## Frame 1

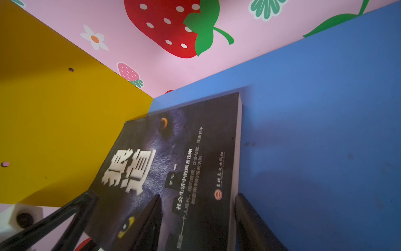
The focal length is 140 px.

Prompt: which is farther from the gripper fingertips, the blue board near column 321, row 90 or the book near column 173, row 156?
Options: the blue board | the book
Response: the blue board

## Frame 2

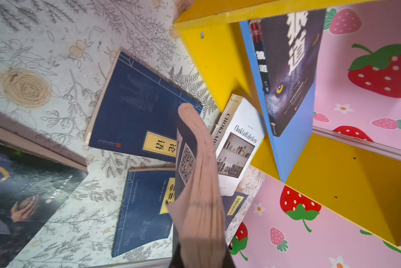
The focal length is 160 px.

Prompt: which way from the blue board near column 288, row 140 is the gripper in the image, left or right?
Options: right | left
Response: left

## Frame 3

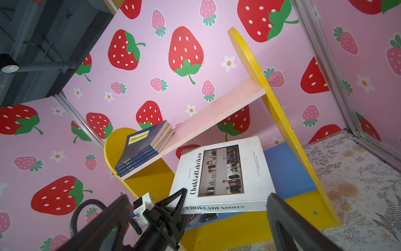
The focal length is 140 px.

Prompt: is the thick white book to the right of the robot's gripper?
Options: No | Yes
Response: Yes

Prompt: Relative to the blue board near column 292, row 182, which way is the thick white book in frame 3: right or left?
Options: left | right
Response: left

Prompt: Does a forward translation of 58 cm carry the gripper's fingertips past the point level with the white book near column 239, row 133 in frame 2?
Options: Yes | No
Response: Yes

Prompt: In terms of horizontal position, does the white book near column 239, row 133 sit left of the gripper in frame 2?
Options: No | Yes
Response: No

